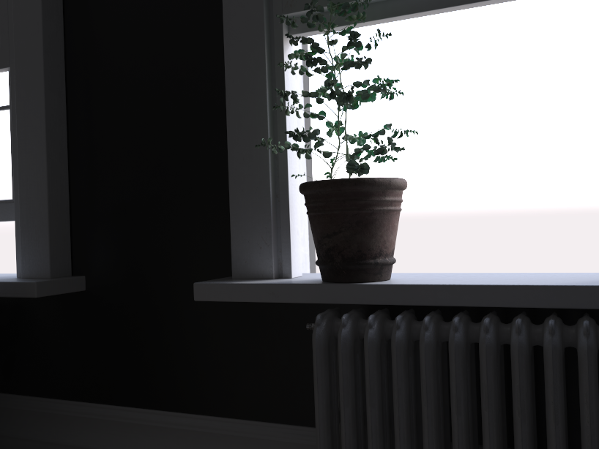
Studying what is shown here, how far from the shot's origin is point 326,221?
2148mm

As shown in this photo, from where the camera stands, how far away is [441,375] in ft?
6.70

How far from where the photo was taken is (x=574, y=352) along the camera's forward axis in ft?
7.03

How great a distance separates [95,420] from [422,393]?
5.43 ft

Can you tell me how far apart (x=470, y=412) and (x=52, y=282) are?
180 centimetres

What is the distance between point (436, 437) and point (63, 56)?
2312mm

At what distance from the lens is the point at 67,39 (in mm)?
2993

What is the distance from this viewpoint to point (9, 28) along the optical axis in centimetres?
299

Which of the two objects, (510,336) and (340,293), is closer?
(510,336)

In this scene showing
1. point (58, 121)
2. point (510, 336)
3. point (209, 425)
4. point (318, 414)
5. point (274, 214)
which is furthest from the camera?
point (58, 121)

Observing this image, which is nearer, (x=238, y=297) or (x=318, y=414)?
(x=318, y=414)

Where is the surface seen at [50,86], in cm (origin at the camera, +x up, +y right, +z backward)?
(63, -113, -291)

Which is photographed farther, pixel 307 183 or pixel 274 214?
pixel 274 214

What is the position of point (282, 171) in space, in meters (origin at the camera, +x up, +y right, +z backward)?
(0.20, -0.06, -2.43)

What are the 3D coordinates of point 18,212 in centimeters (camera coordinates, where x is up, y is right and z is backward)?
(6, -131, -298)

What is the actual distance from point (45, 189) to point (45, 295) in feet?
1.58

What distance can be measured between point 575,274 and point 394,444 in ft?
2.72

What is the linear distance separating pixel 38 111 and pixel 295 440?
5.95ft

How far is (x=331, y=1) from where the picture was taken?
2.20m

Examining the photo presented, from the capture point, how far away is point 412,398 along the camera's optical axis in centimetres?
207

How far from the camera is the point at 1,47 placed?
3.01 metres

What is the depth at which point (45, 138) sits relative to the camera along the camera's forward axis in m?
2.87

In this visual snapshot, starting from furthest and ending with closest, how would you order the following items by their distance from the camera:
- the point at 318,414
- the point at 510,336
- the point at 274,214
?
the point at 274,214 → the point at 318,414 → the point at 510,336
